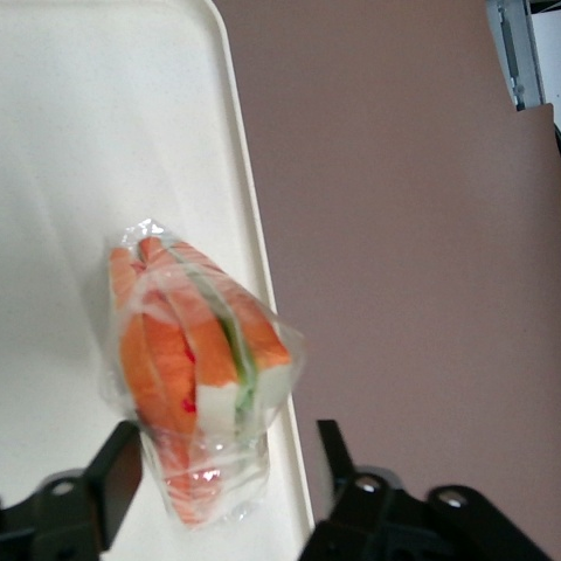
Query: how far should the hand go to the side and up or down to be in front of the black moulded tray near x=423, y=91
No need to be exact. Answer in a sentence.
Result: There isn't a black moulded tray in this view.
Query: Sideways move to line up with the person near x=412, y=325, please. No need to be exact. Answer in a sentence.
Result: I don't see any person in this image.
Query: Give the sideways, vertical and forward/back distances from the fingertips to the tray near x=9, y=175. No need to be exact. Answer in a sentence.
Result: Travel 11 centimeters to the left, 9 centimeters up and 7 centimeters forward.
